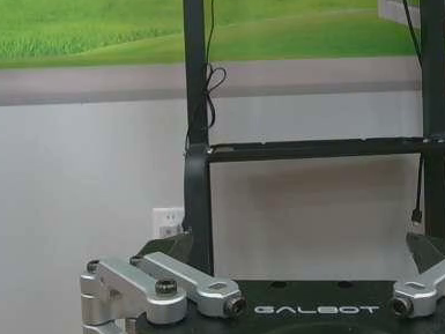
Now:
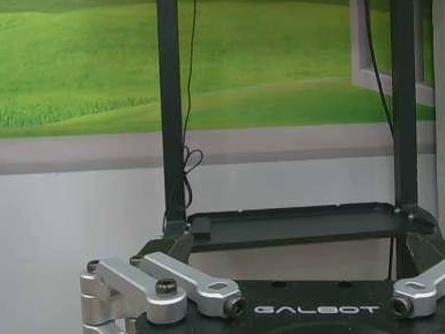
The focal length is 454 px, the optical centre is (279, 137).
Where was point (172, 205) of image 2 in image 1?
[194, 123]
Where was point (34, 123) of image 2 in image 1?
[58, 53]
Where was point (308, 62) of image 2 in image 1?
out of view
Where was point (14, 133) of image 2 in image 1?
[39, 63]
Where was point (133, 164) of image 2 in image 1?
[156, 96]
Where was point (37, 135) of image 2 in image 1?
[61, 66]
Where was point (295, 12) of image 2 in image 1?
out of view
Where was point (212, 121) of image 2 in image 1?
[235, 53]
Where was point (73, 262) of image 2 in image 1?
[96, 194]
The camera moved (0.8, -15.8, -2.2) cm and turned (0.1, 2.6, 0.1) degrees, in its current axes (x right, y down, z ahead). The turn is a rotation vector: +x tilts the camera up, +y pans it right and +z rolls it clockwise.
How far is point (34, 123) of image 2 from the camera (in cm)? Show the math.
Match in image 1: (58, 53)
Lens distortion: small
Corrected for the turn = (58, 53) rotated by (-0.1, -2.6, -0.1) degrees = (32, 52)
Parallax in y = 52 − 123 = -71 px
Pixels from centre = 52 − 137 = -85 px
Depth = (focal length × move down − pixels from centre × move ahead) ÷ parallax = (454 × (-15.8) − (-85) × (-2.2)) ÷ (-71) = (-7173.2 − 187) ÷ (-71) = -7360.2 ÷ (-71) = 103.7 cm
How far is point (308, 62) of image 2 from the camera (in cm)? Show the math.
Match in image 1: out of view, so can't triangulate
Depth ≈ 110.3 cm
